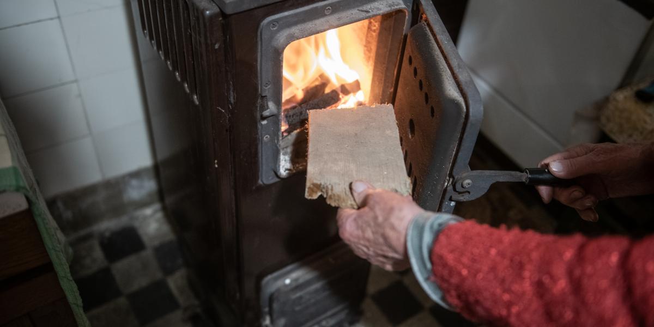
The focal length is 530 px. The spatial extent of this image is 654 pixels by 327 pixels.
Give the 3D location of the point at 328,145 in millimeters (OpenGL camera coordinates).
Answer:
(2, 29, -843)

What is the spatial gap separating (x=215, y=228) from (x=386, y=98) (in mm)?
467

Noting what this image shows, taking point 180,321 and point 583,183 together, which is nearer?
point 583,183

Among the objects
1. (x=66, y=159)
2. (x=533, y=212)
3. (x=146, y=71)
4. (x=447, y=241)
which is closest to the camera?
(x=447, y=241)

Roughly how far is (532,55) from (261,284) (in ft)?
3.35

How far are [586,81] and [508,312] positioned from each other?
40.4 inches

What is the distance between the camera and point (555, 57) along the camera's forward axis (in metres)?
1.51

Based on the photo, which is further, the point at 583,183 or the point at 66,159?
the point at 66,159

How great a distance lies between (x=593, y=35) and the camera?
1386 mm

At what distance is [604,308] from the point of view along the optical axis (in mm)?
585

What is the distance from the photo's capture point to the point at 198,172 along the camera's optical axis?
1.12 metres

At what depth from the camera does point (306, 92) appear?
1.11 m

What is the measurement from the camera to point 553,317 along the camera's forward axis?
62 cm

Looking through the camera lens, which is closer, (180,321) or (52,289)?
(52,289)

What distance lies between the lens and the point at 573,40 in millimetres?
1442

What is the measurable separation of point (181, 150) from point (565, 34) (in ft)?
3.50

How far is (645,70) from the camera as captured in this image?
133cm

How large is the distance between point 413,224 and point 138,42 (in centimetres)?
79

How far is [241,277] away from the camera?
1248mm

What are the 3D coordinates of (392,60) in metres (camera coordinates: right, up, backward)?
(0.13, 0.20, -1.02)

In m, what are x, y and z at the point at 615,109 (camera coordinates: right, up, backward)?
(0.71, 0.13, -1.31)

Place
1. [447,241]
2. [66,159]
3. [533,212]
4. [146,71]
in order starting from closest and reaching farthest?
[447,241]
[146,71]
[66,159]
[533,212]

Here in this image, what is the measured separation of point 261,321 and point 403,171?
0.74 meters
